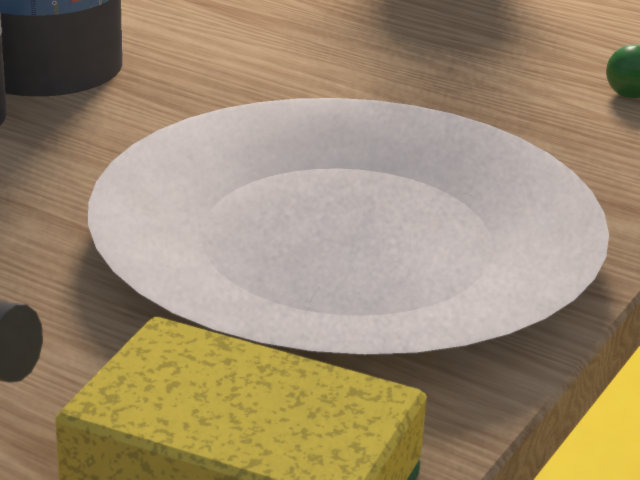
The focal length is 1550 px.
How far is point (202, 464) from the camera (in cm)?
43.9
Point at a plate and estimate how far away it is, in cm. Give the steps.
Position in the image: (348, 225)
Opposite edges: (88, 209), (607, 242)
Size in pixels = √((607 − 88)² + (242 − 209)²) = 520 px
Real size ≈ 19.8 cm
Depth = focal length × real size ÷ size in pixels = 1550 × 19.8 ÷ 520 = 59.0 cm
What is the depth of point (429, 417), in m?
0.514
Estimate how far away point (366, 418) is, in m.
0.458
